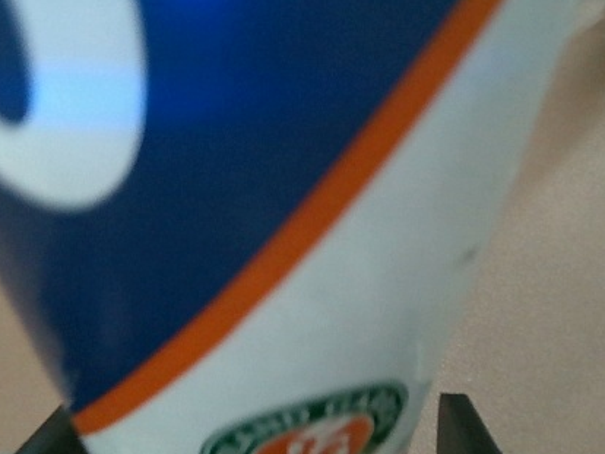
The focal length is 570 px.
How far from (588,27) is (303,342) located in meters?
0.41

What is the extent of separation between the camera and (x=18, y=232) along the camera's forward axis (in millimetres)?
84

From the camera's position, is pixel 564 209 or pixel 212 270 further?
pixel 564 209

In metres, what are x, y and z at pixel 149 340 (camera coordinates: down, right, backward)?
(0.017, -0.023, -0.086)

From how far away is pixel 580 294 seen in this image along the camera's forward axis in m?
0.24

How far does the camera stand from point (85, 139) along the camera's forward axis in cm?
7.1

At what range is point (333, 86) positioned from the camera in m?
0.07

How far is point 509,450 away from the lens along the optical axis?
7.66 inches

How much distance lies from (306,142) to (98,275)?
0.121ft

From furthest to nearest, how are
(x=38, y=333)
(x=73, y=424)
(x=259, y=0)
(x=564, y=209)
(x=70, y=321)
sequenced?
1. (x=564, y=209)
2. (x=38, y=333)
3. (x=73, y=424)
4. (x=70, y=321)
5. (x=259, y=0)

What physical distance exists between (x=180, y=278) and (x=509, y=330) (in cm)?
18.1

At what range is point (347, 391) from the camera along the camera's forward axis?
3.68 inches

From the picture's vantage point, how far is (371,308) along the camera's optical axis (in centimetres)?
8.6

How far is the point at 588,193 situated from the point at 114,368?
261 millimetres

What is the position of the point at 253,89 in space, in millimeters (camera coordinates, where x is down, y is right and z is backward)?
(-16, -6, -66)

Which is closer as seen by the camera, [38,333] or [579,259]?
[38,333]

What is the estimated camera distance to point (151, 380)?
89mm

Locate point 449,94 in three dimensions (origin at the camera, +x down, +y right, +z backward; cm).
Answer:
(-1.7, 1.9, -7.3)

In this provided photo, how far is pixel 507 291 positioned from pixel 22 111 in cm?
21.3

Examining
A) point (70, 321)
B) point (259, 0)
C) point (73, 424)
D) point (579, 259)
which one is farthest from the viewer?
point (579, 259)

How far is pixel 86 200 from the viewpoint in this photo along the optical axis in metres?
0.08

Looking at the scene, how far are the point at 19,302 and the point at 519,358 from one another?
0.20 metres

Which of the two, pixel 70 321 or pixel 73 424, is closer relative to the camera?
pixel 70 321
